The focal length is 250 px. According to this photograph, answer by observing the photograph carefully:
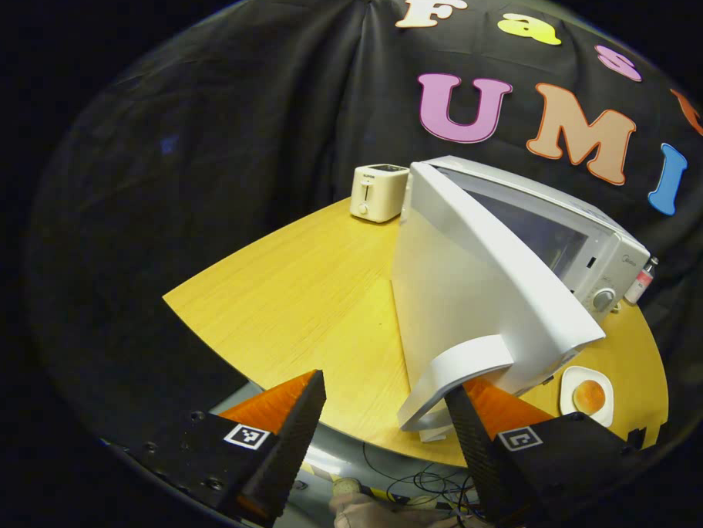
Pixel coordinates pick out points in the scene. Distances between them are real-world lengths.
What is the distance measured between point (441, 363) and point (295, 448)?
9.3cm

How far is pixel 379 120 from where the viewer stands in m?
0.753

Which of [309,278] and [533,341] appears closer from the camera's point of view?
[533,341]

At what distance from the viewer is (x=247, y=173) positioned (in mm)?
629

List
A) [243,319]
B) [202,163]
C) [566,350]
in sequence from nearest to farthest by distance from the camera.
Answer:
[566,350], [243,319], [202,163]

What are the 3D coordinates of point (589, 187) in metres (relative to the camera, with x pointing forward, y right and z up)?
(0.440, 0.694, 0.281)

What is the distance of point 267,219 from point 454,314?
0.712 meters

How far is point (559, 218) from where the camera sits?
254 millimetres

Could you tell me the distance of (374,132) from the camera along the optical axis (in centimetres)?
78.8

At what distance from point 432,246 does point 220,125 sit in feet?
2.125

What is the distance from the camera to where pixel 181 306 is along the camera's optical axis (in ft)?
1.192

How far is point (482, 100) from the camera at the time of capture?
51.8 cm

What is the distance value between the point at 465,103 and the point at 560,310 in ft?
2.666

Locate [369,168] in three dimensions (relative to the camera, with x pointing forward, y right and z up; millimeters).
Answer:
(638, 43, 301)

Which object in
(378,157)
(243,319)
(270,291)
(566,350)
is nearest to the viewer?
(566,350)

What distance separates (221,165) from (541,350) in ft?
2.411

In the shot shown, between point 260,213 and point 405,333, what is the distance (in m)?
0.620

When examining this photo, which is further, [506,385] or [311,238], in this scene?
[311,238]

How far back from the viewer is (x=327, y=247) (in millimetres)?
566

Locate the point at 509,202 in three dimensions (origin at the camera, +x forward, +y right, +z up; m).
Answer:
(0.288, 0.221, 0.103)

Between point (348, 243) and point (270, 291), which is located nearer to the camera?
point (270, 291)

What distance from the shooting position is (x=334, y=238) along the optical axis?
23.77 inches

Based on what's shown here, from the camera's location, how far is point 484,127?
0.569 metres
